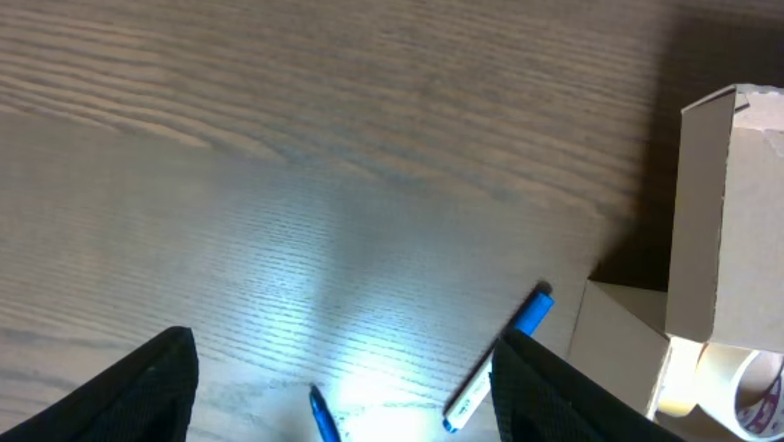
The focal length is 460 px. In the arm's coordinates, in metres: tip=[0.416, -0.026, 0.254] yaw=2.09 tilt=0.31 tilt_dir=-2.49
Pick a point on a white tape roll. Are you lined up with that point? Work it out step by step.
White tape roll: at (723, 369)
Spot straight below the gripper: (354, 186)
Offset right in the picture ≈ 0.265 m
Offset up in the picture ≈ -0.124 m
Picture right, in the arm's axes = (cos(yaw), sin(yaw)) = (cos(2.09), sin(2.09)) = (-0.496, 0.868)
Picture up, in the arm's axes = (-sin(yaw), cos(yaw)) = (-0.868, -0.496)
Move = offset right · picture right + offset up · picture up = 0.265 · (-0.496, 0.868) + (-0.124) · (-0.868, -0.496) = (-0.024, 0.292) m
New position = tip + move = (0.416, -0.026) + (-0.024, 0.292) = (0.392, 0.266) m
Length of the move = √((-0.024)² + 0.292²) = 0.293 m
Lined up (within 0.02 m)? 0.293 ≥ 0.02, so no
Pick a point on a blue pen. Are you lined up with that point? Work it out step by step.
Blue pen: at (319, 406)
Spot straight below the gripper: (354, 186)
Offset right in the picture ≈ -0.028 m
Offset up in the picture ≈ -0.189 m
Picture right, in the arm's axes = (cos(yaw), sin(yaw)) = (cos(2.09), sin(2.09)) = (-0.496, 0.868)
Picture up, in the arm's axes = (-sin(yaw), cos(yaw)) = (-0.868, -0.496)
Move = offset right · picture right + offset up · picture up = -0.028 · (-0.496, 0.868) + (-0.189) · (-0.868, -0.496) = (0.178, 0.069) m
New position = tip + move = (0.416, -0.026) + (0.178, 0.069) = (0.594, 0.043) m
Length of the move = √(0.178² + 0.069²) = 0.191 m
Lined up (within 0.02 m)? 0.191 ≥ 0.02, so no
